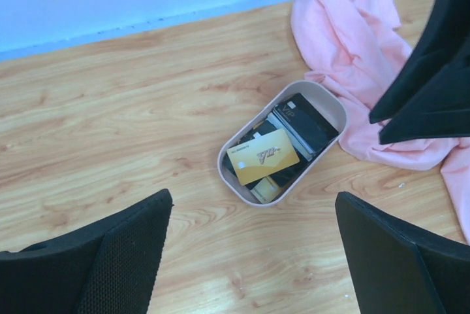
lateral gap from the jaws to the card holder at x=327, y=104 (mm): right 99
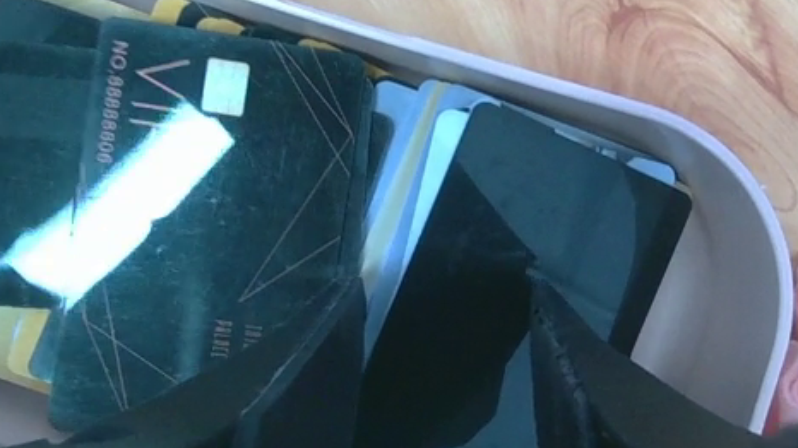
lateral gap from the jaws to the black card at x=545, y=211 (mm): right 21
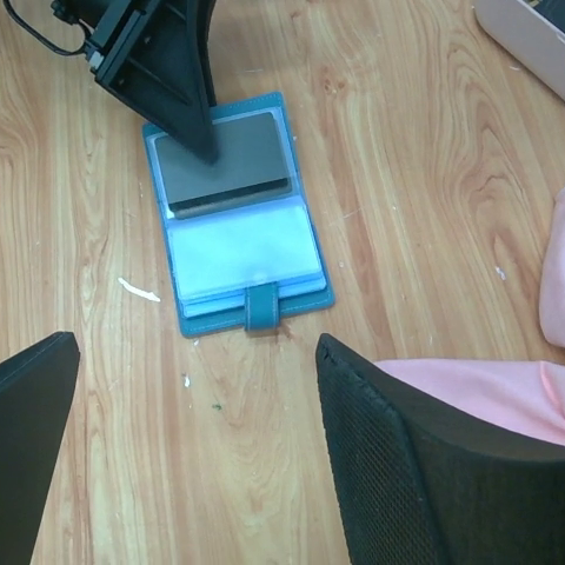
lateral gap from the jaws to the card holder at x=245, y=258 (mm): right 28
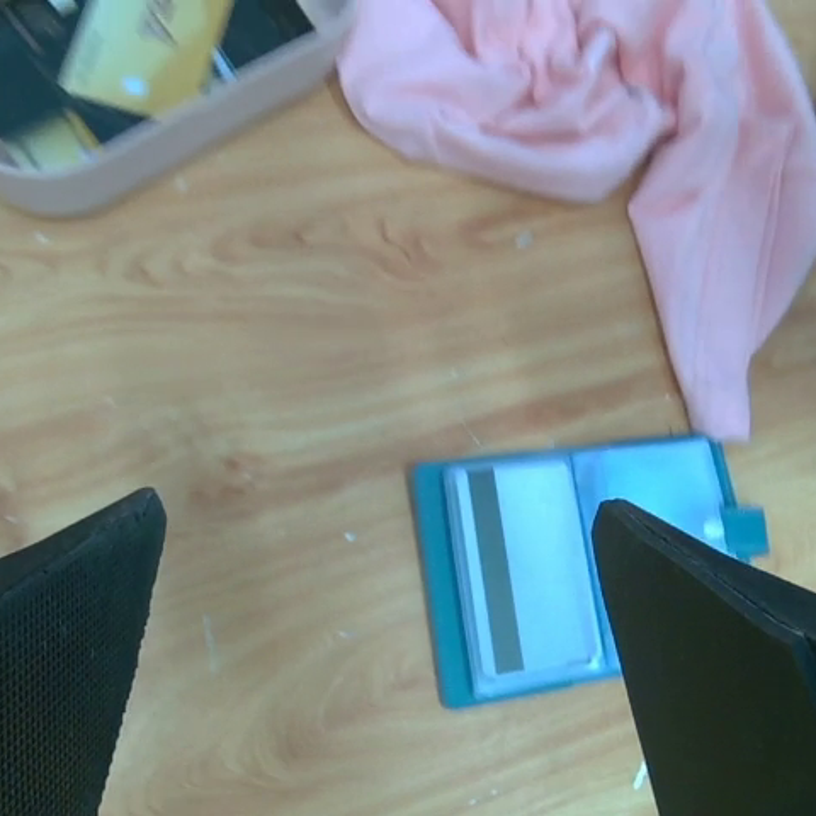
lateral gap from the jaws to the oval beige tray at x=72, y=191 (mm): left 129
